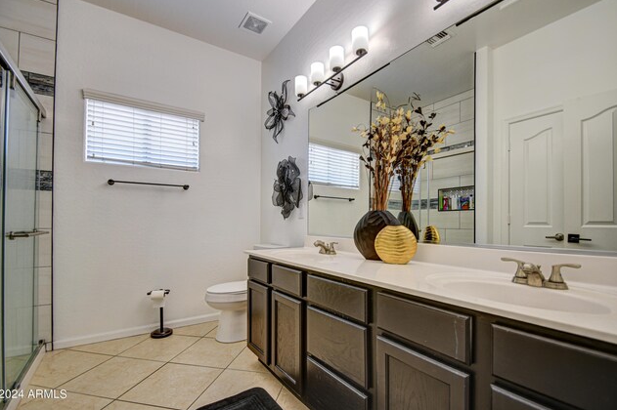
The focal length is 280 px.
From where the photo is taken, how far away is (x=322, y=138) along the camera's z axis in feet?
7.47

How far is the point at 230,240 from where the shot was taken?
9.80ft

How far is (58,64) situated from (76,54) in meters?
0.17

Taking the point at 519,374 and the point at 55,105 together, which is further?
the point at 55,105

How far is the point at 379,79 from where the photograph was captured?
1.75 metres

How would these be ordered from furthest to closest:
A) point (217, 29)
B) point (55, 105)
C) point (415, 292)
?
point (217, 29)
point (55, 105)
point (415, 292)

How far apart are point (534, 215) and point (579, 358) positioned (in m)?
0.67

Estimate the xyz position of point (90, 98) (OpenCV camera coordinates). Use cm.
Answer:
(-184, -90, 234)

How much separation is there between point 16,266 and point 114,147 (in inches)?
45.7

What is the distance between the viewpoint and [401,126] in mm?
1590

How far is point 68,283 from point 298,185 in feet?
6.65

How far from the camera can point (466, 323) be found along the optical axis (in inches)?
29.5

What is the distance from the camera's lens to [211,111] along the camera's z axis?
292cm

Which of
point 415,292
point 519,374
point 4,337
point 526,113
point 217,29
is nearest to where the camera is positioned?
point 519,374

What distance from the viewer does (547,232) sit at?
104cm

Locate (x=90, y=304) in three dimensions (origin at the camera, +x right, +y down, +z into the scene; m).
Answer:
(-1.82, 0.83, 2.32)

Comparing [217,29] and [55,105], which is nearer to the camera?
[55,105]

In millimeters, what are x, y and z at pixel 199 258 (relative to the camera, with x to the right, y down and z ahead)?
(-1095, 538, 2803)

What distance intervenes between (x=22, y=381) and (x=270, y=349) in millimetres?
1484

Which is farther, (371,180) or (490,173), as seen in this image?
(371,180)

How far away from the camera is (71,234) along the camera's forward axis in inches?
89.3

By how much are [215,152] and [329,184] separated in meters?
1.41

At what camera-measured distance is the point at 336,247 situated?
2052 mm
